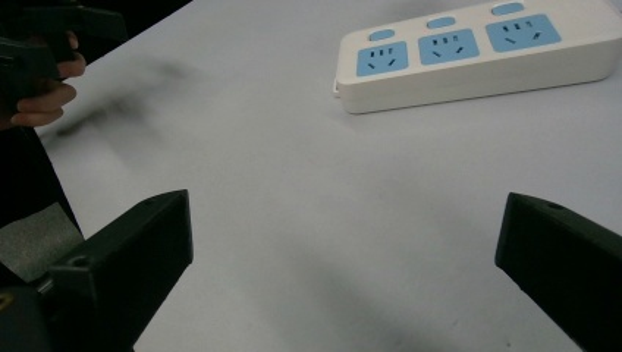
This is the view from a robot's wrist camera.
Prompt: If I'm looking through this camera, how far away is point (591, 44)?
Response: 17.4 centimeters

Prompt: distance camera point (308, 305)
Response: 16.1 centimeters

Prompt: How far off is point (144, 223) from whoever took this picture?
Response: 7.2 centimeters

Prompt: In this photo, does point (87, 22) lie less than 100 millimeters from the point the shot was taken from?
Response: no

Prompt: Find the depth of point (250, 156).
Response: 24.5 centimeters

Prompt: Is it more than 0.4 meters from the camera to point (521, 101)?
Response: no

